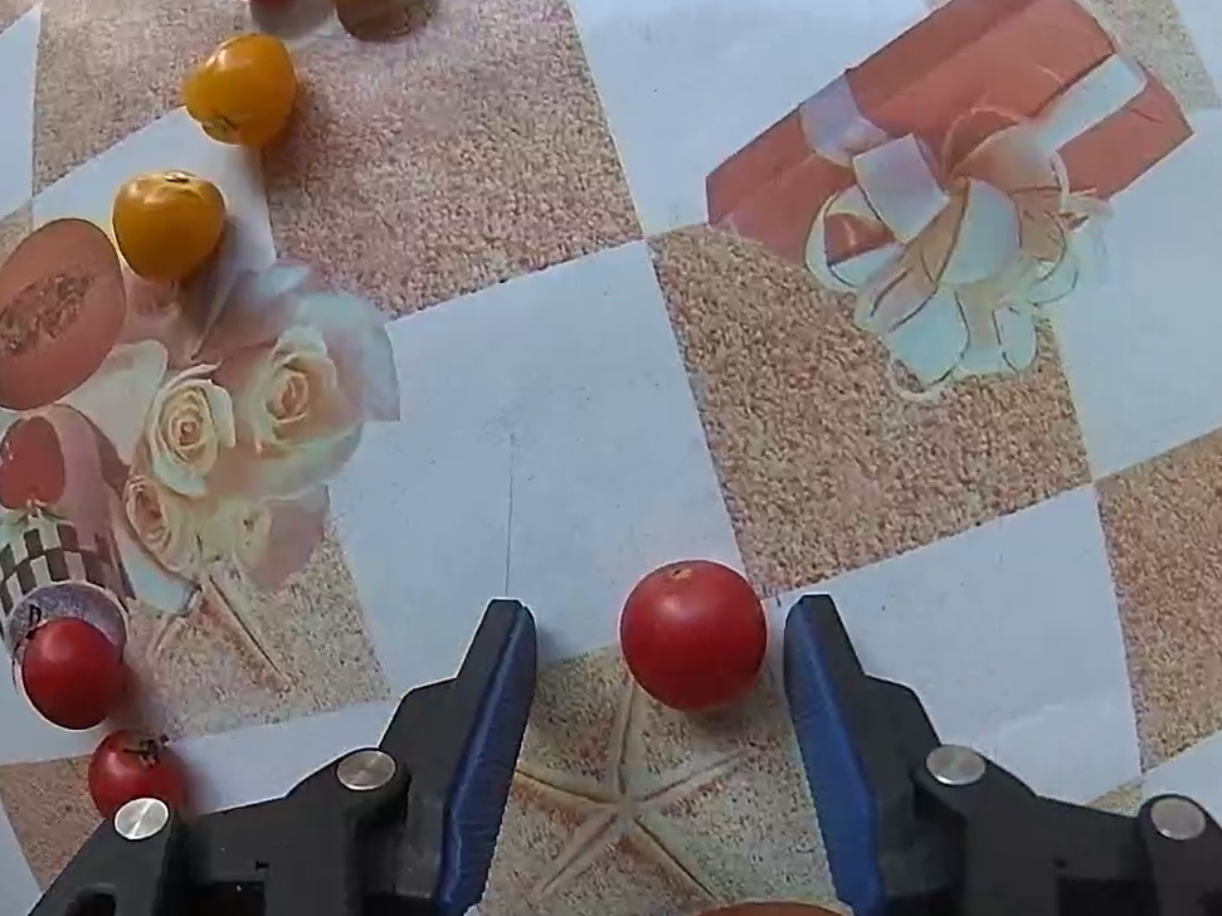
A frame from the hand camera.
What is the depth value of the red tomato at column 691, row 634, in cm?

11.0

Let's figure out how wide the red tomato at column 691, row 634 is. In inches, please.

0.9

